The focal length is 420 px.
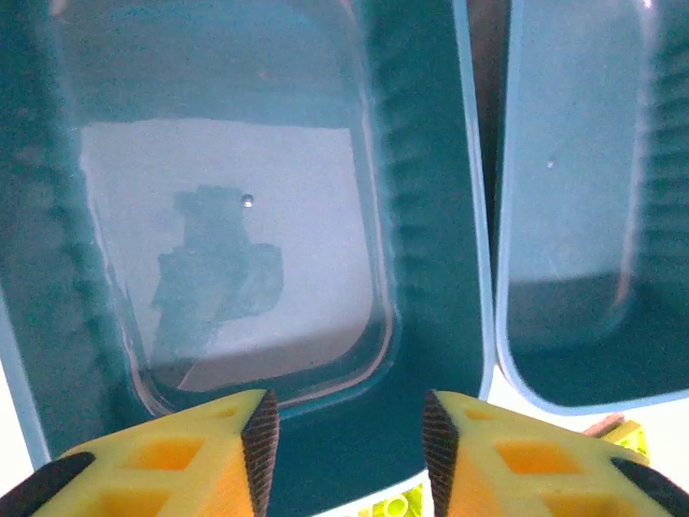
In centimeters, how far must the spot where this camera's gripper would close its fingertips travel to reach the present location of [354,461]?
9.9

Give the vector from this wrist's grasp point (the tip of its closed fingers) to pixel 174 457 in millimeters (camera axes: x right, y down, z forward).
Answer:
(-30, -1, -24)

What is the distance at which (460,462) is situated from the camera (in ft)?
0.223

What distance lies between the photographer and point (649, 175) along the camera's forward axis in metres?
0.268

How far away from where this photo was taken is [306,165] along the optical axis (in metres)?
0.204

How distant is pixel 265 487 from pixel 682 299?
0.933 ft

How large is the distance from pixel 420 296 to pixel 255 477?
0.147 metres

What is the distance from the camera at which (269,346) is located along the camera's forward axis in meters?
0.208

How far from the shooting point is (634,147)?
0.266m

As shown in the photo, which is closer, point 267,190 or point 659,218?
point 267,190

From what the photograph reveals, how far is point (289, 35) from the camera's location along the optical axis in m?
0.195

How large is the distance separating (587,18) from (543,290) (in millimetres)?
162

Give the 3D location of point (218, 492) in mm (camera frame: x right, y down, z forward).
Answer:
(-17, 31, 55)

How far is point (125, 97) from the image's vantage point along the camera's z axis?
17.7 centimetres

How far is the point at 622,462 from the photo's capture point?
60mm

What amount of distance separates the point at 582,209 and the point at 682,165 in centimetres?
6.4

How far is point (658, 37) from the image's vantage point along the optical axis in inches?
10.27

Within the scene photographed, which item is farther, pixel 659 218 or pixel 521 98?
pixel 659 218

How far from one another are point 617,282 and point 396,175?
17.7 centimetres

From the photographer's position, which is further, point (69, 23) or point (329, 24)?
point (329, 24)

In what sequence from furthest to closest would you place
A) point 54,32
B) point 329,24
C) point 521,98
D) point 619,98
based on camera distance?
point 619,98, point 521,98, point 329,24, point 54,32

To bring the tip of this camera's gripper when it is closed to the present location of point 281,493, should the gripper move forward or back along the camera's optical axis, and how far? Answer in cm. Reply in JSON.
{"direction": "forward", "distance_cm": 7.2}

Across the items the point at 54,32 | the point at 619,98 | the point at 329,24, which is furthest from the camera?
the point at 619,98

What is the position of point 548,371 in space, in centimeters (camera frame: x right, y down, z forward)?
(11.6, 6.4, 23.6)

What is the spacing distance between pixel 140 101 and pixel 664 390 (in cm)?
28.2

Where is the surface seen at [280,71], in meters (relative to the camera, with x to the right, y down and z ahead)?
(-0.030, -0.087, 0.195)

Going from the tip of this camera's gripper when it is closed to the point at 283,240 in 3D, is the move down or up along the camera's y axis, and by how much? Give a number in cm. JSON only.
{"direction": "up", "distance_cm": 4.3}
